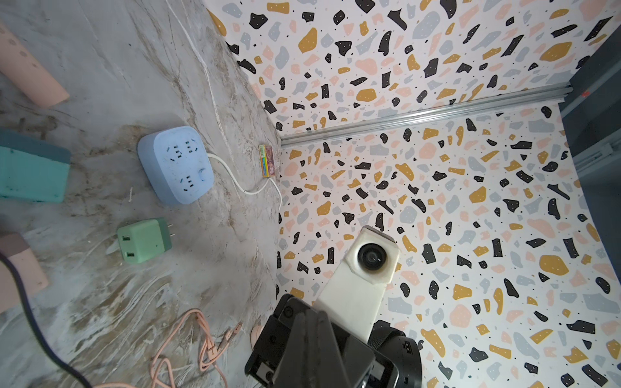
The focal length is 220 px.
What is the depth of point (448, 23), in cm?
52.5
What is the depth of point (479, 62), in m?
0.618
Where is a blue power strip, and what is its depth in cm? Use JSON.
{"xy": [175, 165], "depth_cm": 29.3}
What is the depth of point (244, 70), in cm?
61.3
